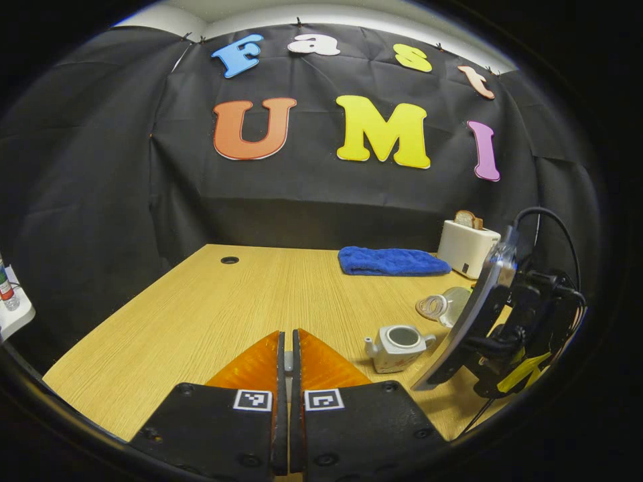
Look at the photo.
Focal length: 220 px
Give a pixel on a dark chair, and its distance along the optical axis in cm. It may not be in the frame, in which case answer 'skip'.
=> skip
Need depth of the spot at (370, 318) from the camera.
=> 34.6 centimeters
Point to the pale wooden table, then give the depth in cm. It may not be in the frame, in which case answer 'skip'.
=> (233, 301), 35.4 centimeters
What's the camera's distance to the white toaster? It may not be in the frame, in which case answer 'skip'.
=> 52.1 centimeters
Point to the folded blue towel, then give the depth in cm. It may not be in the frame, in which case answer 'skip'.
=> (390, 262), 55.4 centimeters
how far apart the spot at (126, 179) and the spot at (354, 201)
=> 76.1 centimeters
